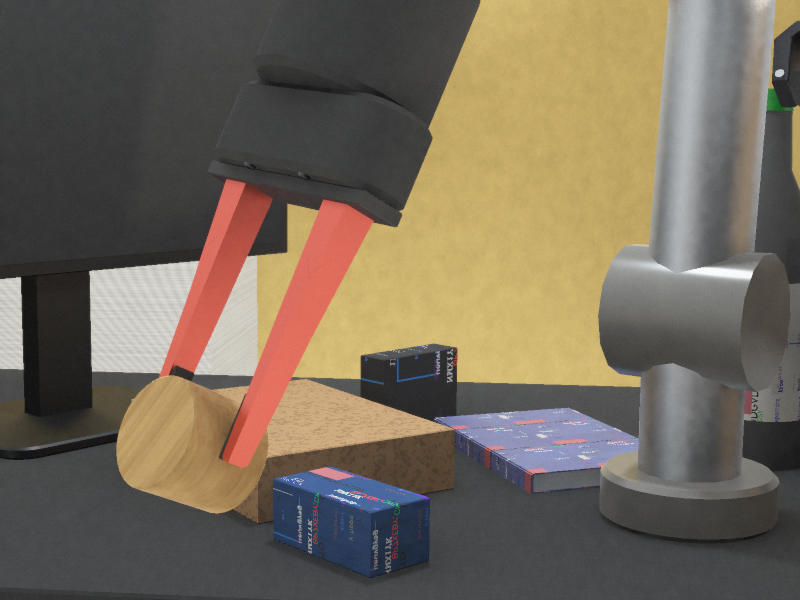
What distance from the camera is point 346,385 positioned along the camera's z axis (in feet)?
4.465

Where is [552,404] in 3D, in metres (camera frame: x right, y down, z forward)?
(0.149, 0.102, 1.279)

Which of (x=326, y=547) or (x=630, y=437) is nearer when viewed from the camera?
(x=326, y=547)

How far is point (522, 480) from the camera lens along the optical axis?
98.3 centimetres

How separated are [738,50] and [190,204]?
0.581m

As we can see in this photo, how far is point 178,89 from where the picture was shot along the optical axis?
1.224 meters

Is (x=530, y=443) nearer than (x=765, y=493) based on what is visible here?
No

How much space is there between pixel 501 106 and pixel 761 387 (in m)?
3.809

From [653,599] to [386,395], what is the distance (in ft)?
1.382

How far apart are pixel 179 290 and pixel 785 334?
8.336ft

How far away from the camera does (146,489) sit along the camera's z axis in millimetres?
484

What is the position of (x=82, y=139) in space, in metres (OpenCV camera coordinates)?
(-0.279, -0.141, 1.151)

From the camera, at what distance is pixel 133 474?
491 millimetres

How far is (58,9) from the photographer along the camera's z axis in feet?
3.677

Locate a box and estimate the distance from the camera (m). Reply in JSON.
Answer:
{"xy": [351, 520], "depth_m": 0.796}

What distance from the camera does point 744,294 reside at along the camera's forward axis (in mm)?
833

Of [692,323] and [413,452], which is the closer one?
[692,323]

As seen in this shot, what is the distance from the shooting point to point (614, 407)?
1269 mm
